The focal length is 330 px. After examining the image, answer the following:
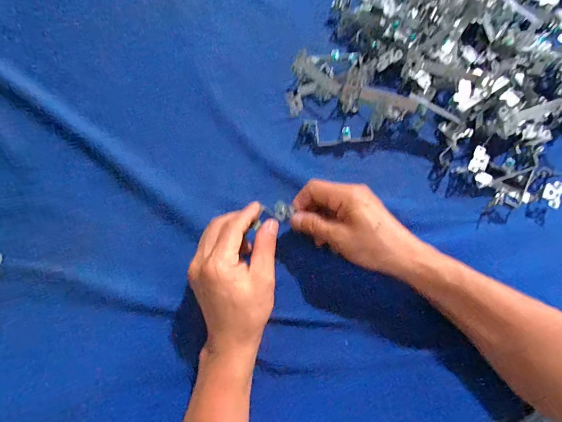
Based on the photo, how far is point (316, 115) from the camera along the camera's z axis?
1.453ft

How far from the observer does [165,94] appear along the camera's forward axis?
45.5 cm

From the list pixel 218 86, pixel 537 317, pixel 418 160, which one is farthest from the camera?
pixel 218 86

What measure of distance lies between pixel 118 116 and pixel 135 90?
4.5cm

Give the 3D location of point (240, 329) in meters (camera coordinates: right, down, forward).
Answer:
(-0.036, 0.106, 0.296)

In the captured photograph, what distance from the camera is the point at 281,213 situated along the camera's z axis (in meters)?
0.364

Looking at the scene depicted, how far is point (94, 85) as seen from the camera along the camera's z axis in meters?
0.461

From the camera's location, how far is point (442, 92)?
44.3cm

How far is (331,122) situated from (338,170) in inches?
2.66

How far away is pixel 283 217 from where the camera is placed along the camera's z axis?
36.2 cm

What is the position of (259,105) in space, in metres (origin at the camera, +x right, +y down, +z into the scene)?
(-0.028, -0.142, 0.447)

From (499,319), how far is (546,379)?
0.060 m

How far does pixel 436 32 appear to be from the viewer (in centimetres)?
41.4

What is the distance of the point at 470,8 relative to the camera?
0.422 metres

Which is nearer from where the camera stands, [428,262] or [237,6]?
[428,262]

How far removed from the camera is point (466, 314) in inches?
12.07

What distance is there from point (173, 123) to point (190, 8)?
194 millimetres

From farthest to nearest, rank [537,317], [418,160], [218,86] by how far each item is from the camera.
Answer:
[218,86]
[418,160]
[537,317]

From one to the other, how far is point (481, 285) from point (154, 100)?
1.460 feet

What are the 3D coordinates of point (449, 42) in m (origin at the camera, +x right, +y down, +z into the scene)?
(0.231, -0.229, 0.438)

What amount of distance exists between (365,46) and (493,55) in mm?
164

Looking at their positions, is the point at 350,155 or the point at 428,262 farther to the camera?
the point at 350,155

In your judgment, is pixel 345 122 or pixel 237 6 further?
pixel 237 6
